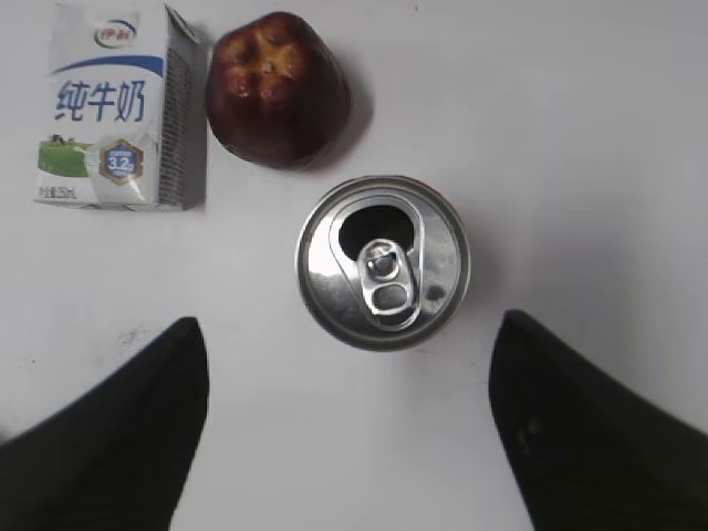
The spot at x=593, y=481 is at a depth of 0.078 meters.
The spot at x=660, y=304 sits 0.291 meters from the camera.
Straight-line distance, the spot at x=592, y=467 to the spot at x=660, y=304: 0.248 meters.
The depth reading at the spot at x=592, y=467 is 0.079 meters.
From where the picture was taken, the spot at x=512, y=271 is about 0.294 meters away.
